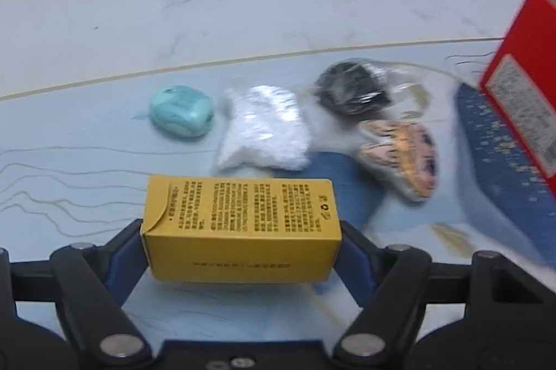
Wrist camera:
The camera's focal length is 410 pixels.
Longest side of the yellow carton — how long?
6.8 centimetres.
Would you mind estimating how wide the soap bar at (x=181, y=111) is?
3.9 centimetres.
What's the grasp width for the yellow carton?
3.9 centimetres.
Which has more distance from the camera: the box at (x=553, y=73) or the yellow carton?
The box.
Depth estimate for the soap bar at (x=181, y=111), please.
23.5 centimetres.
